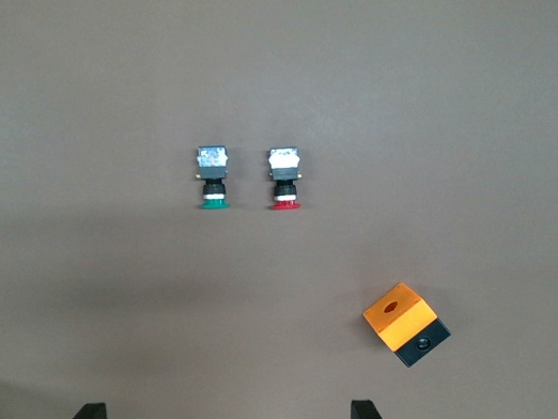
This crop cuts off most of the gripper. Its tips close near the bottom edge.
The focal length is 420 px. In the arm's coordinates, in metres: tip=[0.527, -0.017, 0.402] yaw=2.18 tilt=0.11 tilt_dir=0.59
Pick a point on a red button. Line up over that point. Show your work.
Red button: at (284, 177)
Where the gripper would land: (246, 234)
Offset right in the image ≈ 0.050 m
Offset up in the image ≈ 0.076 m
Image right, in the arm's axes = (cos(yaw), sin(yaw)) = (cos(2.18), sin(2.18)) = (-0.572, 0.820)
Image up, in the arm's axes = (-sin(yaw), cos(yaw)) = (-0.820, -0.572)
Move = offset right · image right + offset up · image up = 0.050 · (-0.572, 0.820) + 0.076 · (-0.820, -0.572) = (-0.091, -0.002) m
Goal = tip + move = (0.527, -0.017) + (-0.091, -0.002) = (0.436, -0.019) m
Length of the move = √((-0.091)² + (-0.002)²) = 0.091 m
Lined up before moving (within 0.02 m)? 0.091 ≥ 0.02, so no
